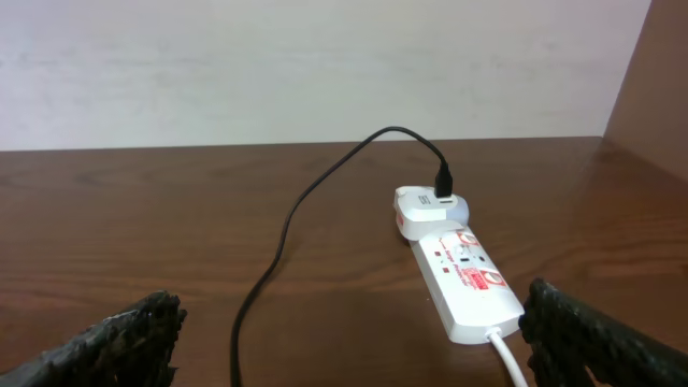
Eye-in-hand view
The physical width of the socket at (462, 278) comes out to six centimetres.
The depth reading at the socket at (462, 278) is thirty centimetres.
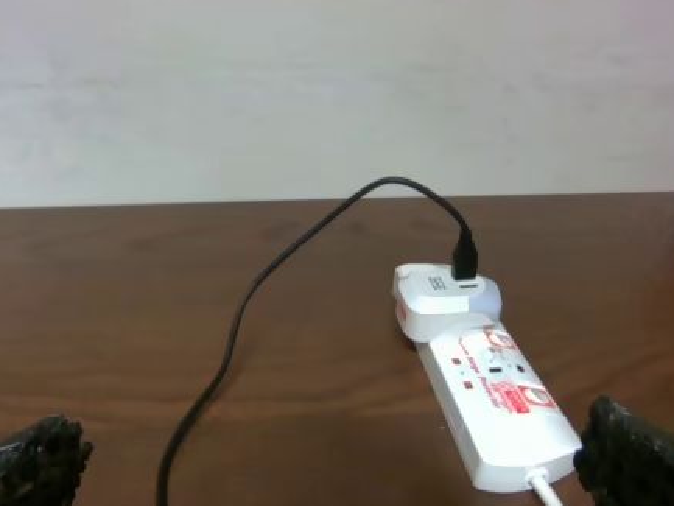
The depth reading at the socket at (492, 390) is thirty-one centimetres.
